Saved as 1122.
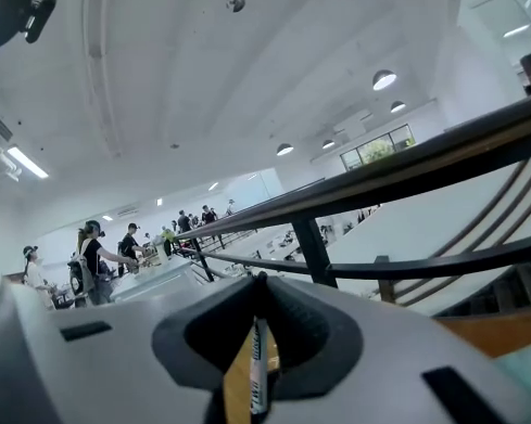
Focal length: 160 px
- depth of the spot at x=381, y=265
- 0.33 m
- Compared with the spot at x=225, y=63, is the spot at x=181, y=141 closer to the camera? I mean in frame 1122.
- no
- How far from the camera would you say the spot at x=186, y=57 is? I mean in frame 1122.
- 1.81 m
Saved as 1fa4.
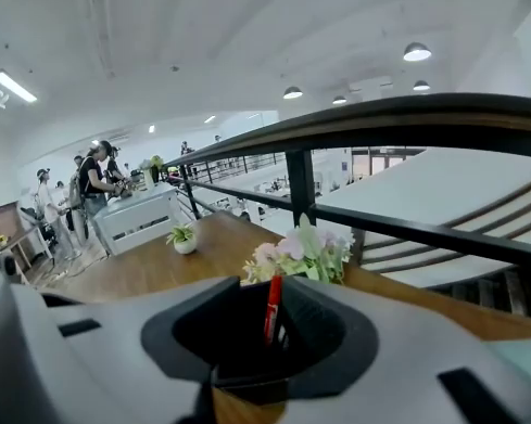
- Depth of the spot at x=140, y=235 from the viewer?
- 0.68 m
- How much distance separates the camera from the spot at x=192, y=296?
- 0.07 m
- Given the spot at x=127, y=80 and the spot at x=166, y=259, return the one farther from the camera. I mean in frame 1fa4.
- the spot at x=127, y=80
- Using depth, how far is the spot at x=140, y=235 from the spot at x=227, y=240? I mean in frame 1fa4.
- 0.54 m
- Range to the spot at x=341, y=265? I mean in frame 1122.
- 0.41 m
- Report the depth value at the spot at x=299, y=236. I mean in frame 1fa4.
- 0.25 m
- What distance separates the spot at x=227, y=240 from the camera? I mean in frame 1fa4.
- 0.47 m
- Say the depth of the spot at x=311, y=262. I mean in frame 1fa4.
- 0.24 m
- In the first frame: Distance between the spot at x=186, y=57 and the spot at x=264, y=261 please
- 3.17 m
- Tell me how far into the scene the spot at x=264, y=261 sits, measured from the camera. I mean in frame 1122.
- 0.68 m
